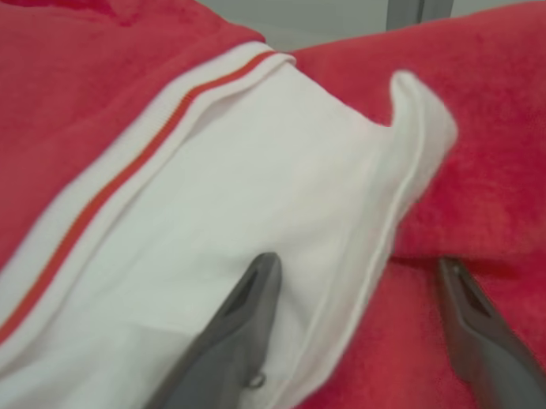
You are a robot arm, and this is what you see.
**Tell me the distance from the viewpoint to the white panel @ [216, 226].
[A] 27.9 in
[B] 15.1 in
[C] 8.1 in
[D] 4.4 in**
[D] 4.4 in

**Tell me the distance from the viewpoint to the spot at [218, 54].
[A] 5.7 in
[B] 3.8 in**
[A] 5.7 in

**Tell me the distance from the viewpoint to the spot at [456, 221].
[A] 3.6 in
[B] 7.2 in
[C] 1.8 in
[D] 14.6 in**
[A] 3.6 in

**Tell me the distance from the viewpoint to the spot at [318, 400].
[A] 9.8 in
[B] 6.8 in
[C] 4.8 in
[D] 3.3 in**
[D] 3.3 in

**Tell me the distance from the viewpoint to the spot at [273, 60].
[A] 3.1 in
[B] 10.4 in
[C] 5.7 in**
[C] 5.7 in

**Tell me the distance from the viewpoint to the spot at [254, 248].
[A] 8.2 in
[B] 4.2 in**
[B] 4.2 in

